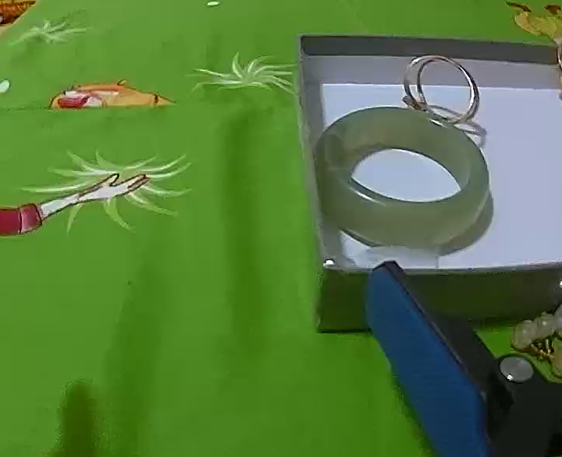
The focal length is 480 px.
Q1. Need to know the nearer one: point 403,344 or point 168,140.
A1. Point 403,344

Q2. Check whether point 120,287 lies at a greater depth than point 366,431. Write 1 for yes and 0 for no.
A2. 1

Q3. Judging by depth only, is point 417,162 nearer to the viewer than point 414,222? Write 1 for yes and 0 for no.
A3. 0

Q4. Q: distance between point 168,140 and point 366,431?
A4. About 0.167 meters

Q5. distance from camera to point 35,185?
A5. About 0.204 meters

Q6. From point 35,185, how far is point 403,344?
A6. About 0.179 meters

